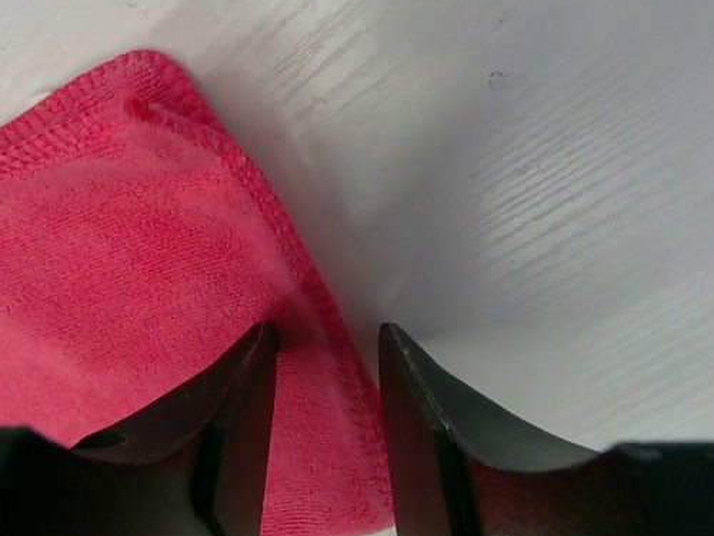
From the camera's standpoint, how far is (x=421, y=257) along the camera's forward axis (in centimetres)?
14.4

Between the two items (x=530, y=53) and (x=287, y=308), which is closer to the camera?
(x=530, y=53)

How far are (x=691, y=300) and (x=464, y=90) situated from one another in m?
0.077

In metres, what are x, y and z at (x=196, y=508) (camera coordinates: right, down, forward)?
(-0.019, 0.028, 0.065)

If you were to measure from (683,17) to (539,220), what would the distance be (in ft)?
0.166

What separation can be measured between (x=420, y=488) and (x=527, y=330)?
7.4 centimetres

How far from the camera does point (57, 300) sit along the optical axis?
0.500 feet

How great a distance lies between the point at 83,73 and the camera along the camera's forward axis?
0.134m

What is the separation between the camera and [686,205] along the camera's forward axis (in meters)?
0.132

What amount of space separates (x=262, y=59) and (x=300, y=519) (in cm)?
13.2

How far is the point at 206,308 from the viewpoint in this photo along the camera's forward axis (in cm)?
15.0

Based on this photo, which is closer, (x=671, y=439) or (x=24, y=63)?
(x=24, y=63)

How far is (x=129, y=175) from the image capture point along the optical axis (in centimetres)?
13.5

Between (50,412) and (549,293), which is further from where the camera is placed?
(50,412)

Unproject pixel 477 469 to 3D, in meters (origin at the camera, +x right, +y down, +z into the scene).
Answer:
(0.013, 0.022, 0.061)

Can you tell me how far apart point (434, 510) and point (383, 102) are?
9.0cm

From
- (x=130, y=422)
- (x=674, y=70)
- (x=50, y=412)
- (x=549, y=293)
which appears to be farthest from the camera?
(x=50, y=412)

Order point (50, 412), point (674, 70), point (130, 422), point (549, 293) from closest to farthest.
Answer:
point (130, 422)
point (674, 70)
point (549, 293)
point (50, 412)

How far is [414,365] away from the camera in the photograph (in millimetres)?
114

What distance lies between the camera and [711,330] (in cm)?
14.4

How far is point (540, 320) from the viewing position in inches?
5.81

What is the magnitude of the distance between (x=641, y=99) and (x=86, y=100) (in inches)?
4.98

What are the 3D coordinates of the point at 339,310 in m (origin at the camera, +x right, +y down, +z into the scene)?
(-0.005, 0.011, 0.149)
